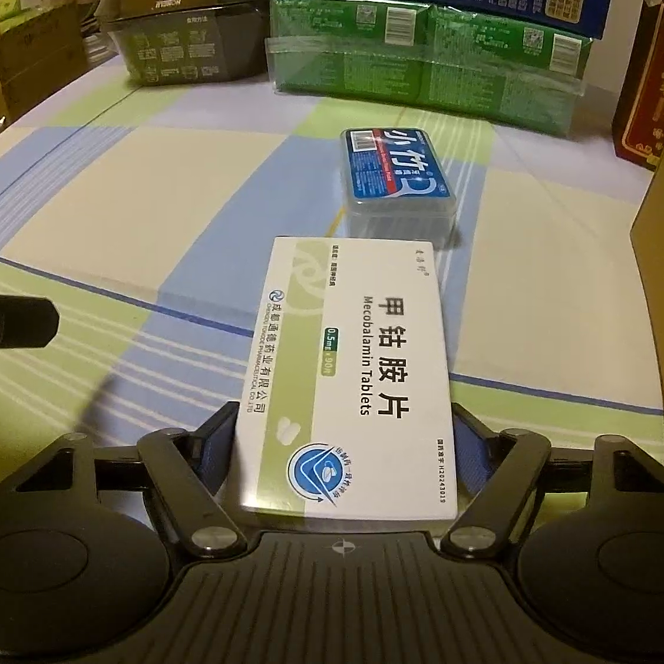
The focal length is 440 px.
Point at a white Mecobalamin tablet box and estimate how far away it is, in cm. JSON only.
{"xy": [345, 415], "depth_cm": 12.8}
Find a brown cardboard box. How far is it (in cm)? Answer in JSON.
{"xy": [12, 72], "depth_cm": 72.7}
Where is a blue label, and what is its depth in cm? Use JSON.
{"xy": [391, 162], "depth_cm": 22.6}
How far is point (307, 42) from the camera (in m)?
0.319
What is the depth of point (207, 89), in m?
0.383
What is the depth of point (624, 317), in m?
0.197
